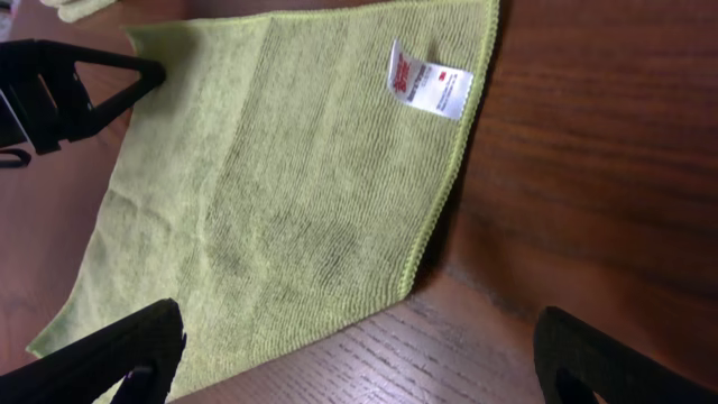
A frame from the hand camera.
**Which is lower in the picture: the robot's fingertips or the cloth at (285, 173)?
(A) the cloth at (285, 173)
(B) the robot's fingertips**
B

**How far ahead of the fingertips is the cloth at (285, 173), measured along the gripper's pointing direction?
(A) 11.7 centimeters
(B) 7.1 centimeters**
A

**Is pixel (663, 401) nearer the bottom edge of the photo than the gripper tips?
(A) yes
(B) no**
A

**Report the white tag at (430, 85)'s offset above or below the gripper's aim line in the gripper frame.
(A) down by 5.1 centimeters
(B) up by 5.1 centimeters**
B

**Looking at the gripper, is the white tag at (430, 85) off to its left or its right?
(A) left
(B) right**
B

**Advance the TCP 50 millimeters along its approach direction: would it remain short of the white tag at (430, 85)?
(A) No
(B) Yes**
B

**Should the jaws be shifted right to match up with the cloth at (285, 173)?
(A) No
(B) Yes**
A

